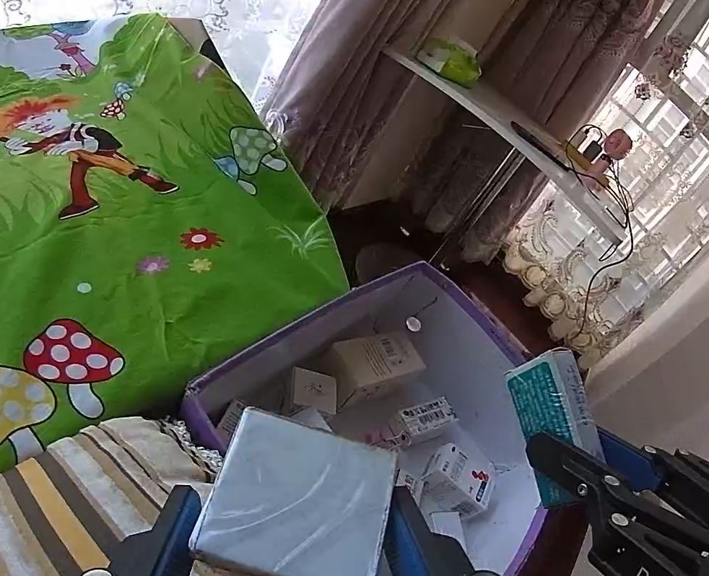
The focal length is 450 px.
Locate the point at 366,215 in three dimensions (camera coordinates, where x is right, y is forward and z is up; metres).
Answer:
(0.050, 1.703, 0.280)

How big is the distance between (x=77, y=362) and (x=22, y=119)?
34.7cm

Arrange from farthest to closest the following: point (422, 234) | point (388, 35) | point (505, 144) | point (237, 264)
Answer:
point (422, 234), point (505, 144), point (388, 35), point (237, 264)

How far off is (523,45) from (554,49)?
0.371ft

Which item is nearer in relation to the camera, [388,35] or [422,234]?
[388,35]

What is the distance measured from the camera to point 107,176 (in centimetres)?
35.9

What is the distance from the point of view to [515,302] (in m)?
1.751

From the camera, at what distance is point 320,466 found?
0.099m

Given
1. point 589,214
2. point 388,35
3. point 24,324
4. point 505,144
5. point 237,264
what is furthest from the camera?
point 505,144

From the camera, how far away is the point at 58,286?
25.5 centimetres

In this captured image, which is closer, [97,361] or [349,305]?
[97,361]

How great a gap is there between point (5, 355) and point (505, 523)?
0.421 m

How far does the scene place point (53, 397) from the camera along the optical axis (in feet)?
0.674

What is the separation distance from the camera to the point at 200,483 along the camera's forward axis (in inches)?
6.65

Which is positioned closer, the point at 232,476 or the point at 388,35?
the point at 232,476

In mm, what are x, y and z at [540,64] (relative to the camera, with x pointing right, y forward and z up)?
(653, 1307, 792)

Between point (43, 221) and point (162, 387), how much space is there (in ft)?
0.581

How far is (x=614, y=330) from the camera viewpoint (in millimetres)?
1509

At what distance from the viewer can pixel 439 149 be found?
1653mm

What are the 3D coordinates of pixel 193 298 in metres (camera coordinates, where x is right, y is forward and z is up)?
(-0.113, 0.301, -0.005)

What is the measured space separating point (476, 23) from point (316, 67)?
2.067ft

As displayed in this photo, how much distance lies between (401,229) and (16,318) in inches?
66.58

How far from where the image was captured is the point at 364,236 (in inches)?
65.20
